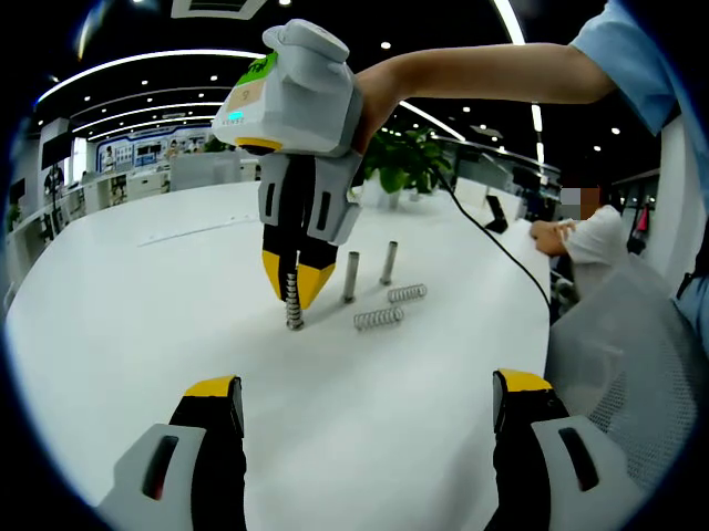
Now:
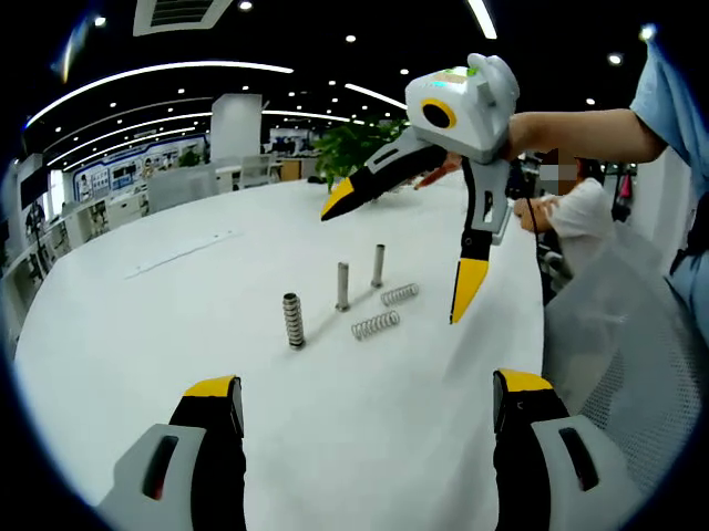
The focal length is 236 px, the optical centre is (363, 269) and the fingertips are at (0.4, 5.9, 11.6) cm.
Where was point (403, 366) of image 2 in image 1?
[403, 362]
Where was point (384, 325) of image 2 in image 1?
[387, 320]
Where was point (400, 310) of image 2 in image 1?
[405, 308]
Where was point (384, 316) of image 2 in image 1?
[389, 311]
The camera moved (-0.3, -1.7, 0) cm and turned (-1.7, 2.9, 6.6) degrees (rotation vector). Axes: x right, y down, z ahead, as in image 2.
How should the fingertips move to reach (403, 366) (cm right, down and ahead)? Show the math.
Same point in image 1: (403, 362)
Lens distortion: too large to triangulate
Estimated depth ≈ 20.3 cm
Right of the camera ≈ 3.7 cm
Down from the camera ≈ 9.0 cm
From the fingertips = (right, down, depth) - fingertips = (3.7, 9.0, 20.3) - (0.4, 5.9, 11.6) = (3.3, 3.1, 8.7) cm
Would closing now pinch that exact spot? no
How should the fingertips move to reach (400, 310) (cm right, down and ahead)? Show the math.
Same point in image 1: (405, 308)
Lens distortion: small
Without the rotation = (405, 308) rotated by (1.7, -2.9, -6.6) degrees = (396, 296)
Shift in y = 296 - 310 = -14 px
Pixels from centre = 296 - 269 = 27 px
Depth = (focal length · move down - pixels from centre · move ahead) / shift = (236 · (-1.7) - 27 · 0) / (-14) = (-401.2 - 0) / (-14) = -401.2 / (-14) = 28.7 cm
Right of the camera = (x - centre x) · depth / focal length = (400 - 363) · 28.7 / 236 = 4.5 cm
Down from the camera = (y - centre y) · depth / focal length = (310 - 269) · 28.7 / 236 = 5.0 cm
From the fingertips = (right, down, depth) - fingertips = (4.5, 5.0, 28.7) - (0.4, 5.9, 11.6) = (4.1, -0.9, 17.1) cm
Would closing now pinch that exact spot? no
